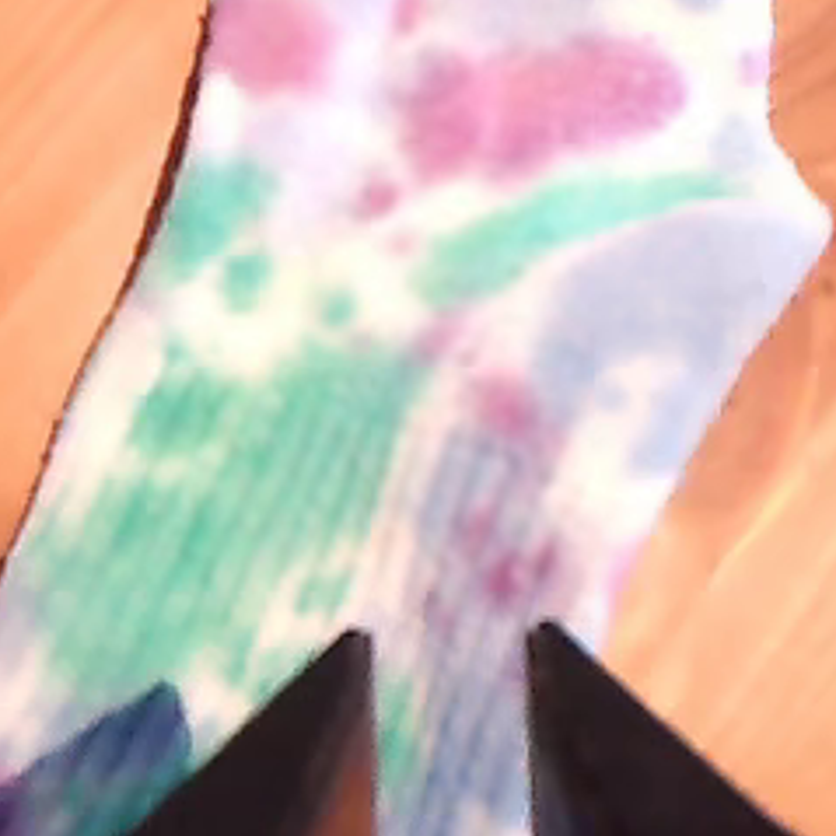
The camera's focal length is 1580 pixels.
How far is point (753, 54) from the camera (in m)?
0.210
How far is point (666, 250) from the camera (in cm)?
19.1
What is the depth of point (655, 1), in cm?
20.9
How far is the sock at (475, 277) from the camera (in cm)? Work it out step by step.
Real size ≈ 7.1 cm
Edges: (180, 182), (739, 363)
Apparent size = √((739 − 180)² + (363 − 182)²) = 588 px
Distance from the camera = focal length × real size / apparent size = 1580 × 7.1 / 588 = 19.1 cm
